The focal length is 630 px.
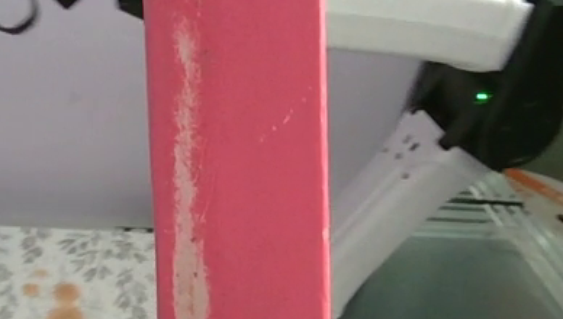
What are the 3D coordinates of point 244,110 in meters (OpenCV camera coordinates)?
(-0.005, -0.006, 0.075)

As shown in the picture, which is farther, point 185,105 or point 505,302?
point 505,302

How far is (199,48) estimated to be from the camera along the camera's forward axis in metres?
0.074

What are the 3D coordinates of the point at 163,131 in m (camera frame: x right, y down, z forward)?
(-0.014, -0.003, 0.075)

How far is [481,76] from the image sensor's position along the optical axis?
1.415ft

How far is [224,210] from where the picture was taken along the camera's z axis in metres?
0.075

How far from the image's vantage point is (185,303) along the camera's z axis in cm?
7.5

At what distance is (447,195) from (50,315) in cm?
42.8

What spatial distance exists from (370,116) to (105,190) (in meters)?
0.367

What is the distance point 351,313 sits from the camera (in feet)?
2.515

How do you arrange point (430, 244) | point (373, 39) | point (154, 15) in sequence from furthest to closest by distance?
1. point (430, 244)
2. point (373, 39)
3. point (154, 15)

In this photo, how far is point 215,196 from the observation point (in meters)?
0.075

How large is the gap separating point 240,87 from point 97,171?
29.80 inches

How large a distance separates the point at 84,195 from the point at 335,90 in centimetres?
35.4

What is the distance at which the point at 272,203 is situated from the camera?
0.247ft

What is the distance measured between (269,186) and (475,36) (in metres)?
0.358

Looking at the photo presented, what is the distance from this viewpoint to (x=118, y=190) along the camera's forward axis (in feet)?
2.681

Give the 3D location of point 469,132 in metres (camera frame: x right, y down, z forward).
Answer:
(0.128, -0.018, 0.442)

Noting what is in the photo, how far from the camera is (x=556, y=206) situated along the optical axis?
1.247 m

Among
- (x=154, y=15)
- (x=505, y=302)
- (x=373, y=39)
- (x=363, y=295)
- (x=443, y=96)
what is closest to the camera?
(x=154, y=15)

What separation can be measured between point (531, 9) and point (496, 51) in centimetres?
3.1

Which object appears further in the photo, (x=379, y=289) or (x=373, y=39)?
(x=379, y=289)

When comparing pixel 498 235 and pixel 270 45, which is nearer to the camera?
pixel 270 45
